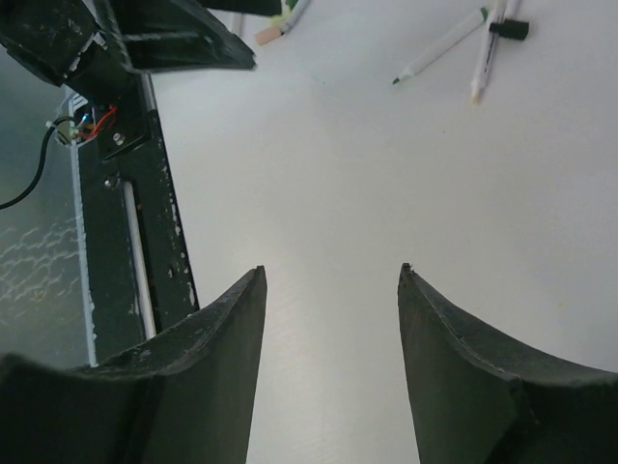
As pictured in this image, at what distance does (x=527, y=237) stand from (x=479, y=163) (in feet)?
0.247

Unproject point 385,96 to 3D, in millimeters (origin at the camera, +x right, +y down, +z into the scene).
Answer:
(76, -133, 405)

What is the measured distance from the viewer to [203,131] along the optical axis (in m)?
0.481

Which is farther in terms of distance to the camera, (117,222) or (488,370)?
(117,222)

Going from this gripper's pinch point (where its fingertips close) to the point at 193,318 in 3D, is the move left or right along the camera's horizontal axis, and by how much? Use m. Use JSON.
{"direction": "left", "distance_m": 0.035}

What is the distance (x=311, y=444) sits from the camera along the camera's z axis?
32.6cm

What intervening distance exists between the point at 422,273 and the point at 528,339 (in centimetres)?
9.2

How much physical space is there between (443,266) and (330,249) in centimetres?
10.0

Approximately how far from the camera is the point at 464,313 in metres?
0.100

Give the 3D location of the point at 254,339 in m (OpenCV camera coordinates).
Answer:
(-0.016, 0.032, 0.126)

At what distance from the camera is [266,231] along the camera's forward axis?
0.406m

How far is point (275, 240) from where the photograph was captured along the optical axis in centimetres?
39.9

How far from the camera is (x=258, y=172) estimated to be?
0.433 m

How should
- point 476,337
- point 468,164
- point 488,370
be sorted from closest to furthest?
point 488,370 → point 476,337 → point 468,164

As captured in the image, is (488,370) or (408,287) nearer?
(488,370)

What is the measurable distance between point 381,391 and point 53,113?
1.857 feet

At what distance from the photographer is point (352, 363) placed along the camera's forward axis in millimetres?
334

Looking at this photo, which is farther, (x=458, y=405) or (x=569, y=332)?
(x=569, y=332)

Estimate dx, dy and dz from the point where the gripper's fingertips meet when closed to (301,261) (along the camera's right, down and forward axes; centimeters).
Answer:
(-1.5, 1.0, 23.3)

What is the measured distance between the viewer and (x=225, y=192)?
17.33 inches

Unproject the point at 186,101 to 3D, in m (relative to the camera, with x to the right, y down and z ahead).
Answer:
(-0.145, -0.156, 0.507)

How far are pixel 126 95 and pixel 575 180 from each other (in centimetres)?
51.0

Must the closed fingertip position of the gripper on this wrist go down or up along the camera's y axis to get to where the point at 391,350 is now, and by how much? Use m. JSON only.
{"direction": "down", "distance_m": 0.077}

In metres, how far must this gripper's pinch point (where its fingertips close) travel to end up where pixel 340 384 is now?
0.213

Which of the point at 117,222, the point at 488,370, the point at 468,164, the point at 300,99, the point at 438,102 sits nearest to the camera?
the point at 488,370

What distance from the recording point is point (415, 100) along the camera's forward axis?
0.391 m

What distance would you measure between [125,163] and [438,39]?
0.379m
